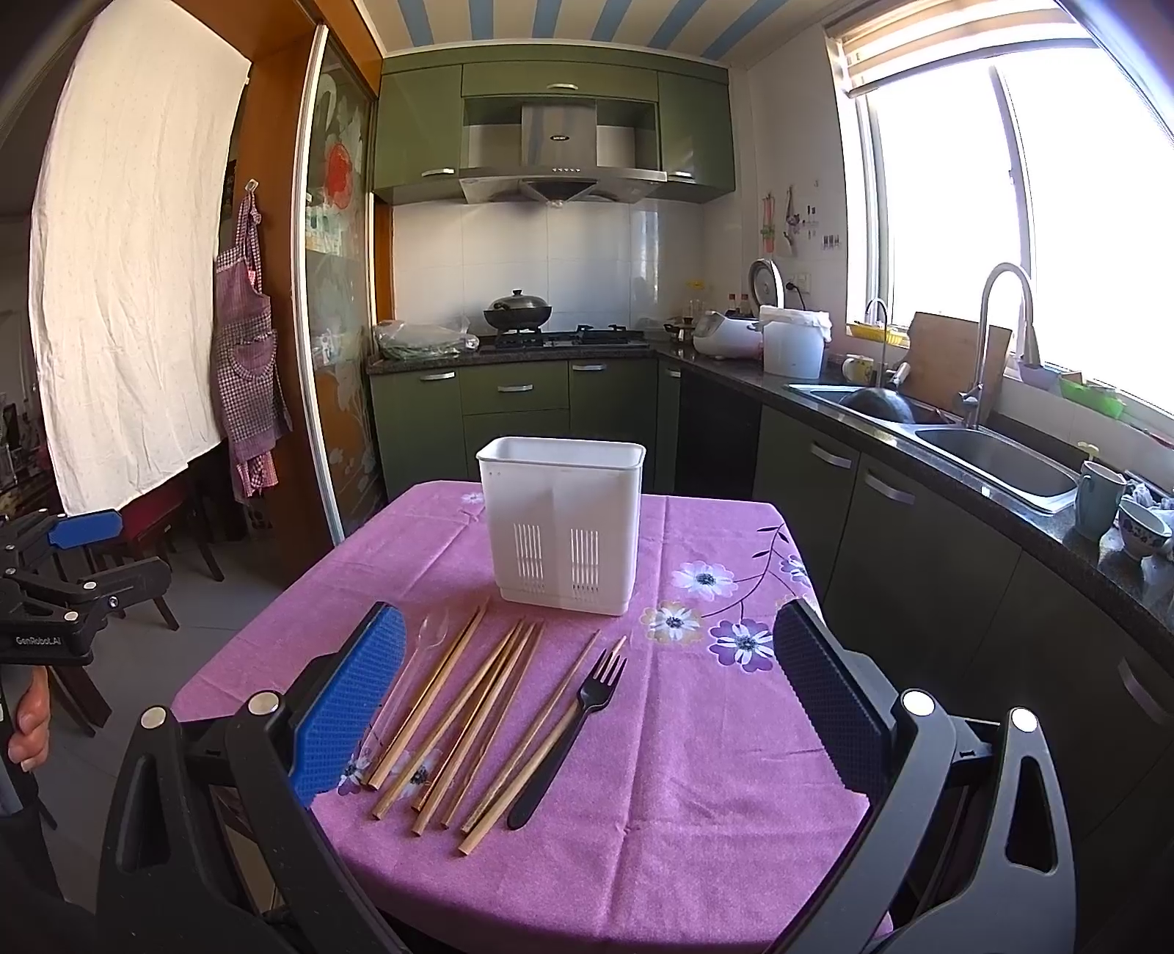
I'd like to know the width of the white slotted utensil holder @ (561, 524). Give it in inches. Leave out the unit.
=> 5
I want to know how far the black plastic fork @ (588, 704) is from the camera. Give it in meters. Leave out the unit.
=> 0.32
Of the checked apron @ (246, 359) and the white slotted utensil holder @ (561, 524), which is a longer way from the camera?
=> checked apron
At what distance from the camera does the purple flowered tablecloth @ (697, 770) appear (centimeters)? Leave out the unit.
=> 26
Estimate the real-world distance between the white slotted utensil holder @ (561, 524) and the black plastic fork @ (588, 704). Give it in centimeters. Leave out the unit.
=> 16
